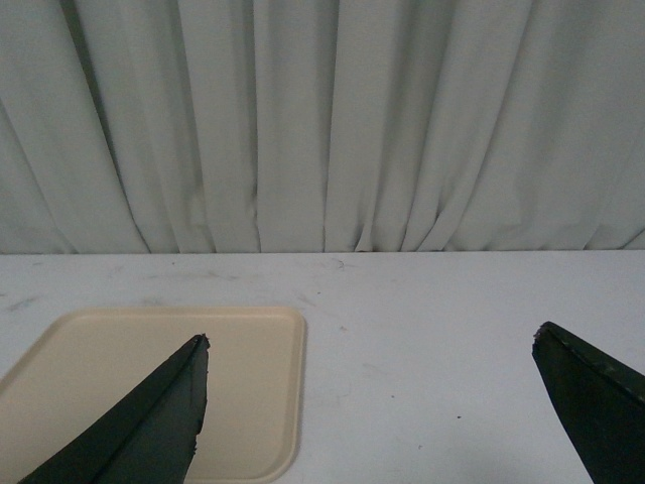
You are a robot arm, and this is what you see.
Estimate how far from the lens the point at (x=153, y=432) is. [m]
0.07 m

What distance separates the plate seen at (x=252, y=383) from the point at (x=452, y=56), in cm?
42 cm

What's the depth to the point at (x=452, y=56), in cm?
45 cm

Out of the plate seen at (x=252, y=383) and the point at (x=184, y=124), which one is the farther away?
The point at (x=184, y=124)

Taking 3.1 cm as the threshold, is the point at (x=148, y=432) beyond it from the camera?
Yes

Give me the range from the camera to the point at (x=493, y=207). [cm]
58 cm

